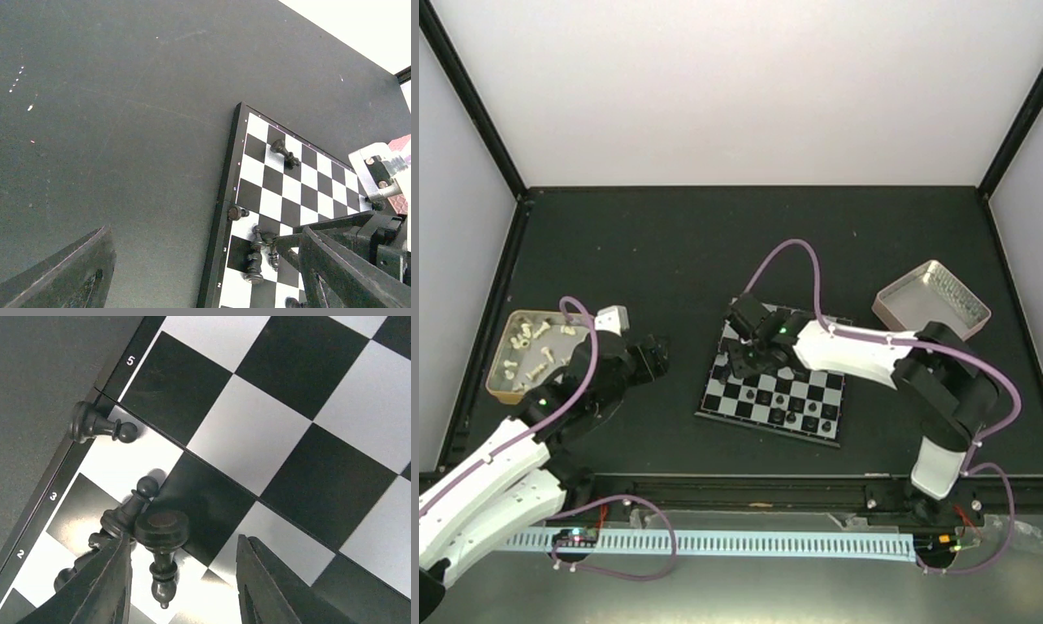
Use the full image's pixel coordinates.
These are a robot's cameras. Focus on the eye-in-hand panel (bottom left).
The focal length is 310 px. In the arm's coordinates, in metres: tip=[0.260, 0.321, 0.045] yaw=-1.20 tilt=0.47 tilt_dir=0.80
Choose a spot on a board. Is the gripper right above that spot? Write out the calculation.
Board: pixel (273, 359)
Spot straight below the gripper: (190, 542)
Error right in the picture ≈ 0.028 m
Error up in the picture ≈ 0.062 m
Picture right, in the arm's axes = (cos(yaw), sin(yaw)) = (cos(-1.20), sin(-1.20)) = (0.362, -0.932)
Picture up, in the arm's axes = (-sin(yaw), cos(yaw)) = (0.932, 0.362)
Move = error right × picture right + error up × picture up = 0.028 × (0.362, -0.932) + 0.062 × (0.932, 0.362) = (0.068, -0.004) m
Target = tip + move = (0.260, 0.321) + (0.068, -0.004) = (0.328, 0.317) m
Length of the move = √(0.068² + (-0.004)²) = 0.068 m
Lined up (within 0.02 m)? 0.068 ≥ 0.02, so no
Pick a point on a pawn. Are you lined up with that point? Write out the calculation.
Pawn: pixel (95, 423)
Spot straight below the gripper: (190, 542)
Error right in the picture ≈ -0.036 m
Error up in the picture ≈ 0.041 m
Picture right, in the arm's axes = (cos(yaw), sin(yaw)) = (cos(-1.20), sin(-1.20)) = (0.362, -0.932)
Picture up, in the arm's axes = (-sin(yaw), cos(yaw)) = (0.932, 0.362)
Move = error right × picture right + error up × picture up = -0.036 × (0.362, -0.932) + 0.041 × (0.932, 0.362) = (0.025, 0.048) m
Target = tip + move = (0.260, 0.321) + (0.025, 0.048) = (0.285, 0.369) m
Length of the move = √(0.025² + 0.048²) = 0.054 m
Lined up (within 0.02 m)? 0.054 ≥ 0.02, so no
